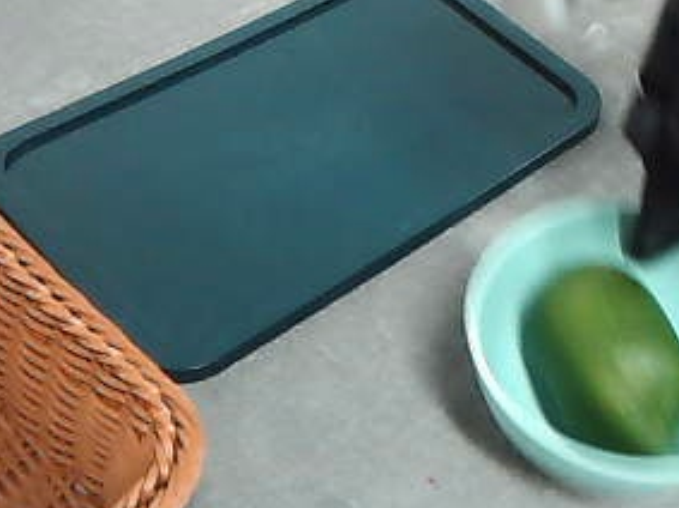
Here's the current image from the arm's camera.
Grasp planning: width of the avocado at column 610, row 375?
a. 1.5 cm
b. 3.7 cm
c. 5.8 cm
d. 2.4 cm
c
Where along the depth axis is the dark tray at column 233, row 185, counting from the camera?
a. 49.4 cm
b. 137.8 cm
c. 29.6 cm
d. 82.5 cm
a
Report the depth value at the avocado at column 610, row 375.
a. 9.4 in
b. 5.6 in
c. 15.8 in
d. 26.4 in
c
